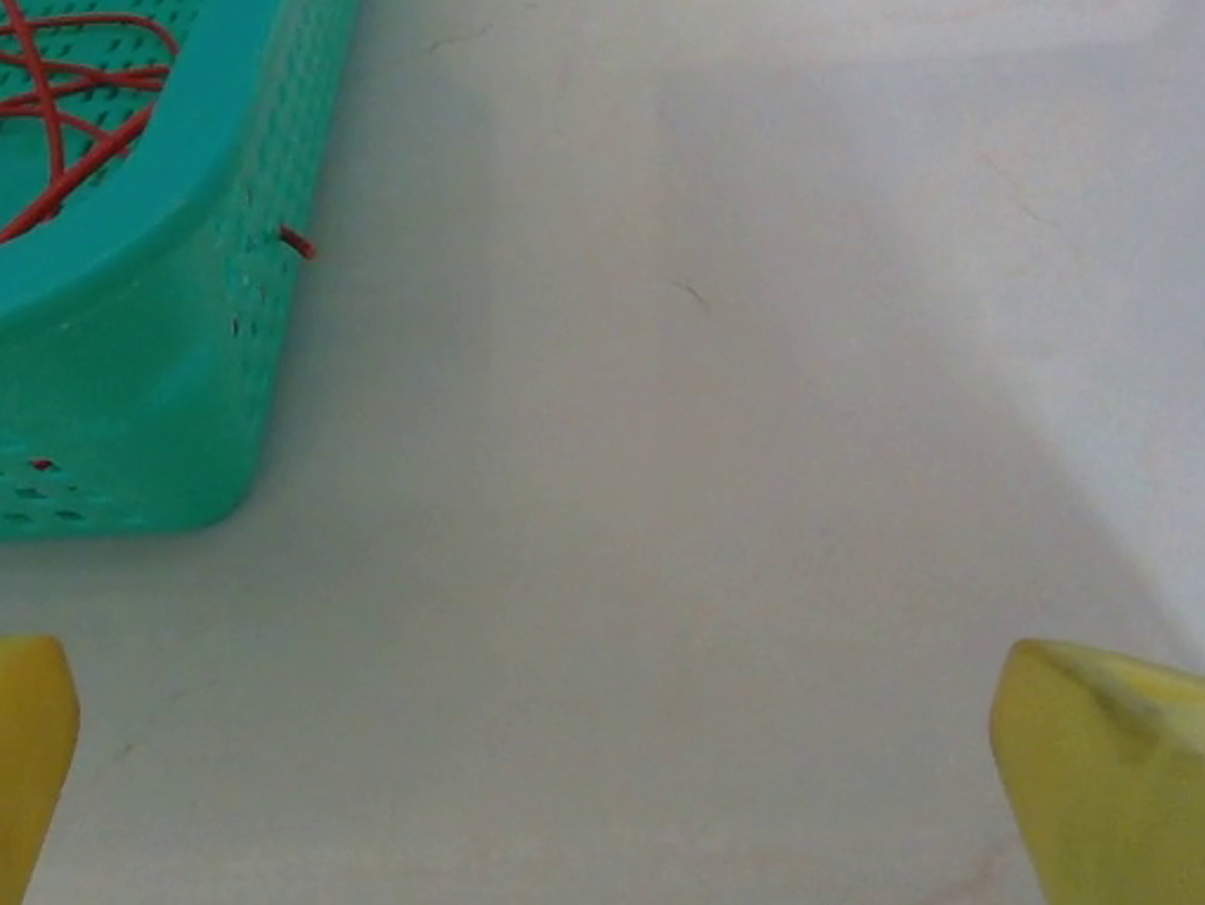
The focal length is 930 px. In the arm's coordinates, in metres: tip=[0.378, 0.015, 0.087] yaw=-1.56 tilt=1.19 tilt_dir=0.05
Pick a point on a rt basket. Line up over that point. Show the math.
Rt basket: at (69, 379)
Where the gripper would land: (574, 865)
Offset right in the image ≈ -0.065 m
Offset up in the image ≈ 0.047 m
Image right, in the arm's axes = (cos(yaw), sin(yaw)) = (cos(-1.56), sin(-1.56)) = (0.011, -1.000)
Image up, in the arm's axes = (-sin(yaw), cos(yaw)) = (1.000, 0.011)
Move = offset right * image right + offset up * image up = -0.065 * (0.011, -1.000) + 0.047 * (1.000, 0.011) = (0.046, 0.066) m
Target = tip + move = (0.378, 0.015) + (0.046, 0.066) = (0.424, 0.081) m
Distance to move = sqrt(0.046^2 + 0.066^2) = 0.080 m
Lined up to begin with (within 0.02 m)? 0.080 >= 0.02, so no
